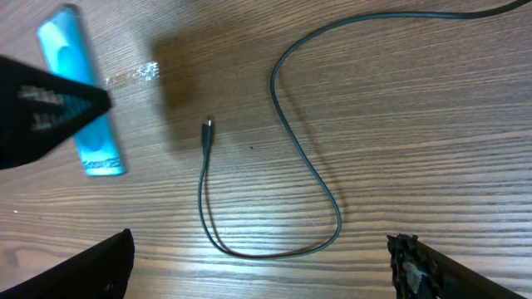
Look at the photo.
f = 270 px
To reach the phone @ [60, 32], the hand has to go left.
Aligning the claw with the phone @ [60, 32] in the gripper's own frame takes 0.173 m to the left and 0.067 m up.
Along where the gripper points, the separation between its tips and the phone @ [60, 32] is 0.173 m.
